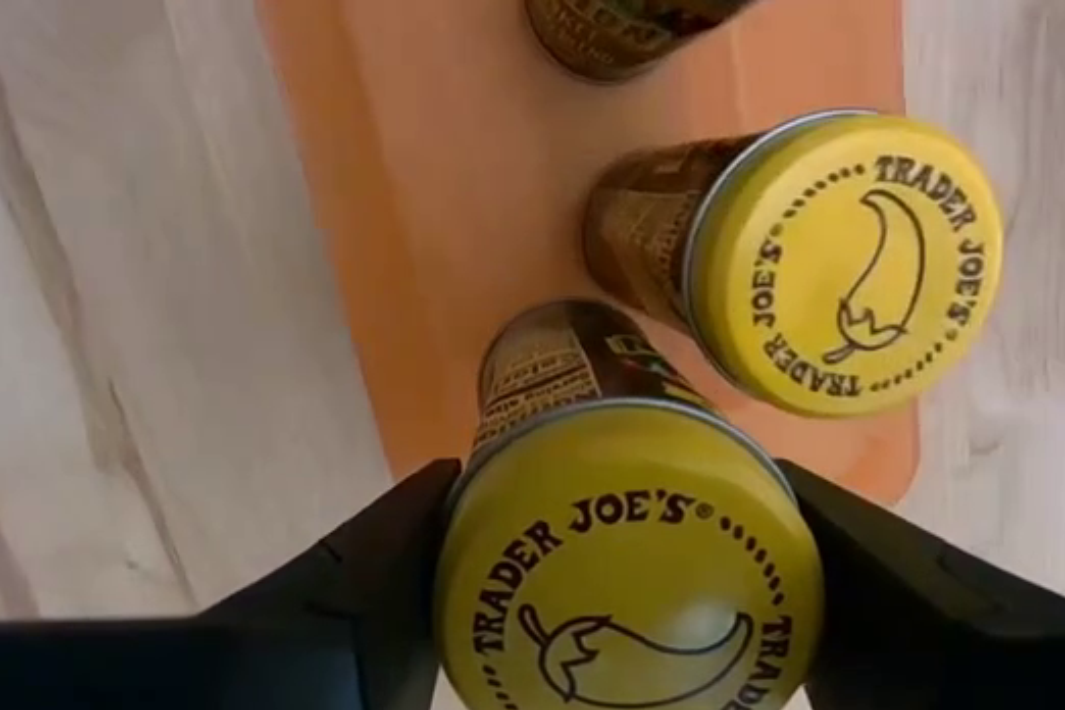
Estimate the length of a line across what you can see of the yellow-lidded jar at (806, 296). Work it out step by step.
Real size: about 4.6 cm
Endpoints: (771, 133), (832, 414)
Apparent size = sqrt((832 - 771)^2 + (414 - 133)^2) = 288 px
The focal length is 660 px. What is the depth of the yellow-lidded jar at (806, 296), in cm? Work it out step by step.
Distance = focal length * real size / apparent size = 660 * 4.6 / 288 = 10.5 cm
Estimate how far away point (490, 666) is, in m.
0.08
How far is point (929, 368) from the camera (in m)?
0.11
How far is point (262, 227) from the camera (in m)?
0.19
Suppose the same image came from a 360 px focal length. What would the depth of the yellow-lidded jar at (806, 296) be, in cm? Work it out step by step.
Distance = focal length * real size / apparent size = 360 * 4.6 / 288 = 5.7 cm
